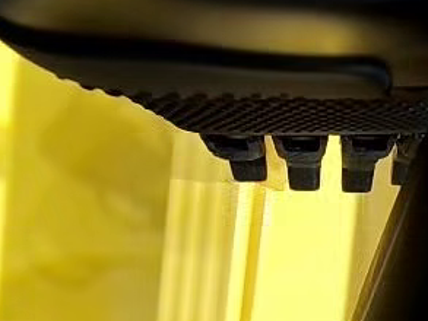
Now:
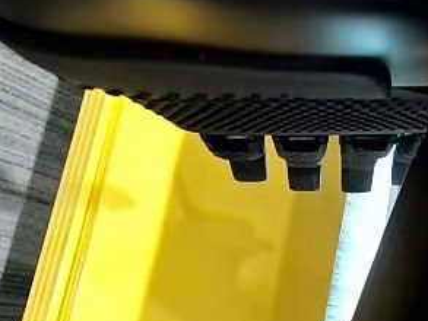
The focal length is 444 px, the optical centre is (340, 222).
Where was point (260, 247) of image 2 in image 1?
[157, 126]
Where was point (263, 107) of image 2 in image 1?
on the gripper
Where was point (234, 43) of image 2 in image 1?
on the gripper
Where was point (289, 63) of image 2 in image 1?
on the gripper
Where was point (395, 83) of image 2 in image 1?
on the gripper
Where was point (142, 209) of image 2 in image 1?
out of view
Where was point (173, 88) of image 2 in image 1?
on the gripper
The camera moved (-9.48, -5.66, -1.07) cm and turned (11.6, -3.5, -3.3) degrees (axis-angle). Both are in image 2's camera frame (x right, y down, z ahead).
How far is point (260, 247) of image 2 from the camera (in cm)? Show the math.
Same point in image 1: (157, 126)
Lens distortion: small
With the camera's turn undone = (157, 126) rotated by (-11.6, 3.5, 3.3) degrees = (195, 209)
Disparity in x = 195 - 260 = -65 px
Pixels from centre = 195 - 340 = -145 px
Depth = (focal length · move right - pixels from centre · move ahead) / disparity = (444 · (-9.48) - (-145) · (-1.07)) / (-65) = (-4209.12 - 155.15) / (-65) = -4364.27 / (-65) = 67.1 cm
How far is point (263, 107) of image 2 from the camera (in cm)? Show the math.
Same point in image 1: it moves with the camera, so can't triangulate
Estimated depth ≈ 8.6 cm
